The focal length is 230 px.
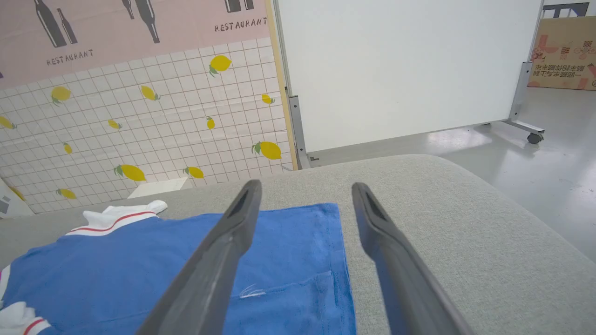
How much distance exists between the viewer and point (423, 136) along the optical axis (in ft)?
4.284

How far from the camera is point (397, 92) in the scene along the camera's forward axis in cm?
108.1

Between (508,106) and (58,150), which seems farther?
(508,106)

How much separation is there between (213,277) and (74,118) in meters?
1.146

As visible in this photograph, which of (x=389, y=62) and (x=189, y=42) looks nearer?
(x=189, y=42)

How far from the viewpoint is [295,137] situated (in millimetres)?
1063

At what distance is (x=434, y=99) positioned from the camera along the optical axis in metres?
1.116

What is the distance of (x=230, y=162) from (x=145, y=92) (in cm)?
39.8

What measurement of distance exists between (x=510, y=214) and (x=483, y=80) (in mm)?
1102

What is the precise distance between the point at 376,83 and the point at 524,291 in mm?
987

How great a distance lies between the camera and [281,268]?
26.2cm

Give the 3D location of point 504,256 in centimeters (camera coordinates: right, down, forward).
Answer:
(23.3, 10.1, 25.1)

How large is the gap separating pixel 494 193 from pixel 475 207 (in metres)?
0.065

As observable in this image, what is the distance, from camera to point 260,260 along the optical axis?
275mm

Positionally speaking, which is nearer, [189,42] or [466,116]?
[189,42]

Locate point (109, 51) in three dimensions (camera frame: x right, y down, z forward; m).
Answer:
(-0.630, -0.386, 0.742)

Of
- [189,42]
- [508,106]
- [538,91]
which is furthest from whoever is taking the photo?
[538,91]

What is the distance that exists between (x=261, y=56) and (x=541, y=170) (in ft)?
4.002

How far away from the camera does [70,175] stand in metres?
0.951

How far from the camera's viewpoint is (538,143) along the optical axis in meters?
1.101

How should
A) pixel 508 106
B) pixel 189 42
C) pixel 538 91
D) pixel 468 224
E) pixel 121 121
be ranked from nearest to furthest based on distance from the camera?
pixel 468 224 → pixel 189 42 → pixel 121 121 → pixel 508 106 → pixel 538 91

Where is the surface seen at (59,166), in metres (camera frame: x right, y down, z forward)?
(-1.006, 0.000, 0.927)

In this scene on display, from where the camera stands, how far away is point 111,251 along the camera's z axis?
31.9 cm
